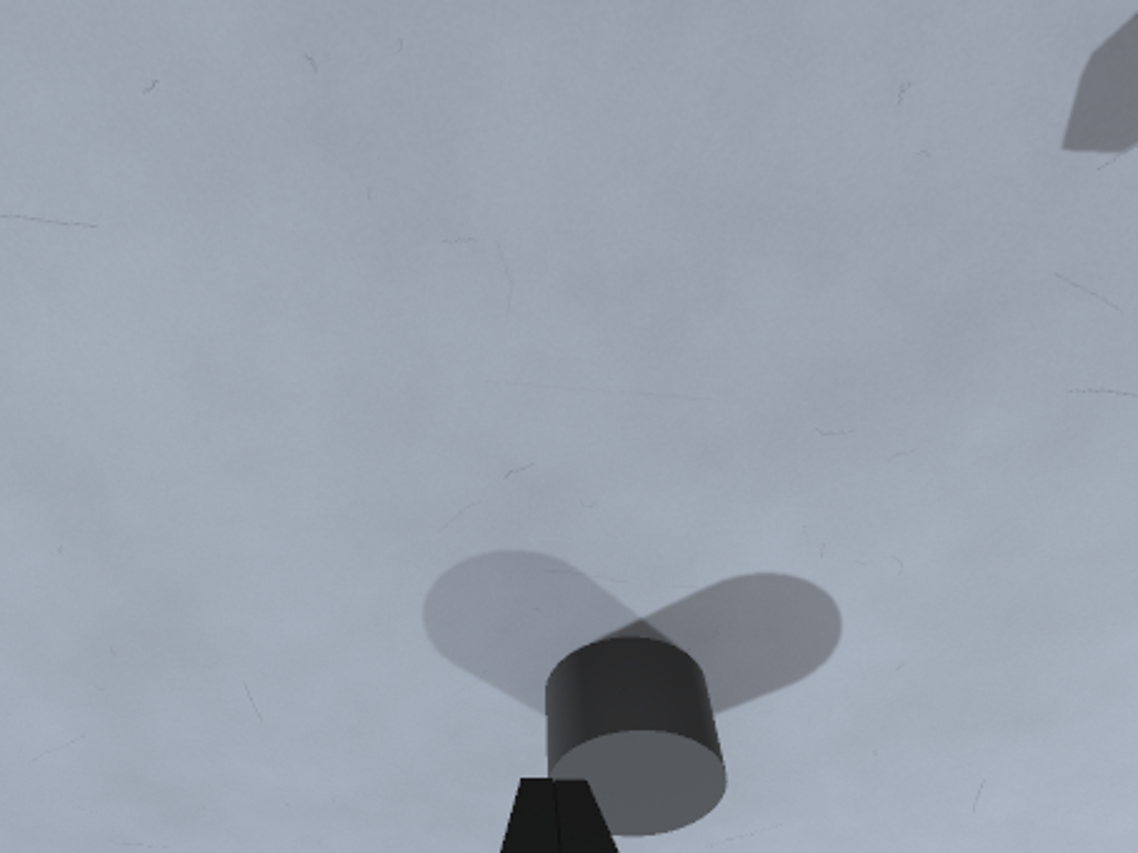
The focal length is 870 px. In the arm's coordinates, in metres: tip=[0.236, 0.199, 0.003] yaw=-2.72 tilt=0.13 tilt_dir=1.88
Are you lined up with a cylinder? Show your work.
Cylinder: pixel (636, 734)
Going straight down, the gripper lands at: (538, 463)
Gap right in the image ≈ 0.023 m
Gap up in the image ≈ -0.047 m
Image right, in the arm's axes = (cos(yaw), sin(yaw)) = (cos(-2.72), sin(-2.72)) = (-0.912, -0.409)
Image up, in the arm's axes = (-sin(yaw), cos(yaw)) = (0.409, -0.912)
Move = gap right × image right + gap up × image up = 0.023 × (-0.912, -0.409) + (-0.047) × (0.409, -0.912) = (-0.040, 0.033) m
Goal = tip + move = (0.236, 0.199) + (-0.040, 0.033) = (0.196, 0.232) m
Length of the move = √((-0.040)² + 0.033²) = 0.052 m
Lined up (within 0.02 m)? 0.052 ≥ 0.02, so no
